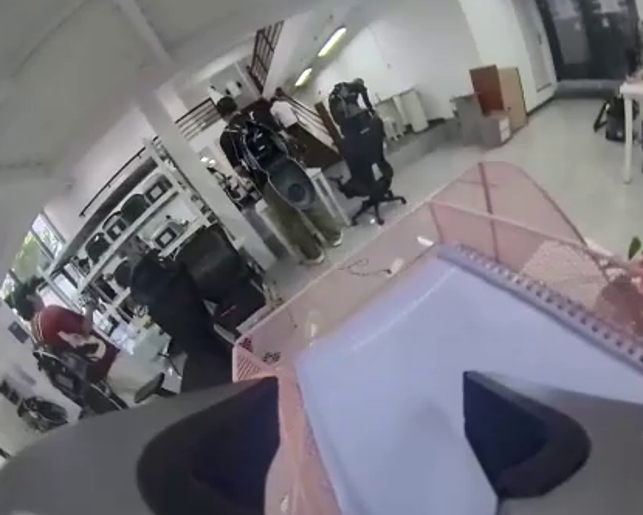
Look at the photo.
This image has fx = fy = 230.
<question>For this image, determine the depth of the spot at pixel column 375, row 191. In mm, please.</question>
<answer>2310mm</answer>
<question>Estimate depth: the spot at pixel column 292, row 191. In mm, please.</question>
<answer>1966mm</answer>
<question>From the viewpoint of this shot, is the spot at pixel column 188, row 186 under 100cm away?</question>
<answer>no</answer>
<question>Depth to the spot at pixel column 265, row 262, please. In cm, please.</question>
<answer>321.5cm</answer>
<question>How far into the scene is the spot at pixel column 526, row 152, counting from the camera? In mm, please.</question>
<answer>1947mm</answer>
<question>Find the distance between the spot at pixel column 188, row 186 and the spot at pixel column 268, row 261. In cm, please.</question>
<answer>138.8cm</answer>
